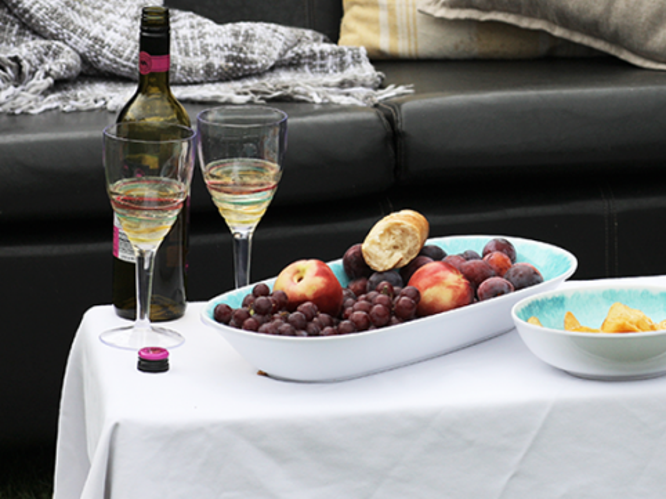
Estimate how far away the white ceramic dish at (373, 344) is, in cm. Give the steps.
Endpoints: (232, 346), (577, 261)
Actual size ≈ 29.8 cm
Size in pixels = √((577 − 232)² + (346 − 261)²) = 355 px
Focal length ≈ 3210 px
Distance = focal length × actual size ÷ size in pixels = 3210 × 29.8 ÷ 355 = 269.5 cm
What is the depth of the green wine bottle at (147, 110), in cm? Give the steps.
Endpoints: (164, 7), (153, 319)
Actual size ≈ 27.8 cm
Size in pixels = √((164 − 153)² + (319 − 7)²) = 312 px
Distance = focal length × actual size ÷ size in pixels = 3210 × 27.8 ÷ 312 = 286.0 cm
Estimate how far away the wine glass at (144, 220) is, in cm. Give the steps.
Endpoints: (149, 124), (146, 346)
Actual size ≈ 19.1 cm
Size in pixels = √((149 − 146)² + (346 − 124)²) = 222 px
Distance = focal length × actual size ÷ size in pixels = 3210 × 19.1 ÷ 222 = 276.2 cm
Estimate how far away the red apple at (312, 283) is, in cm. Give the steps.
Endpoints: (273, 288), (342, 288)
Actual size ≈ 5.9 cm
Size in pixels = 342 − 273 = 69 px
Distance = focal length × actual size ÷ size in pixels = 3210 × 5.9 ÷ 69 = 274.5 cm
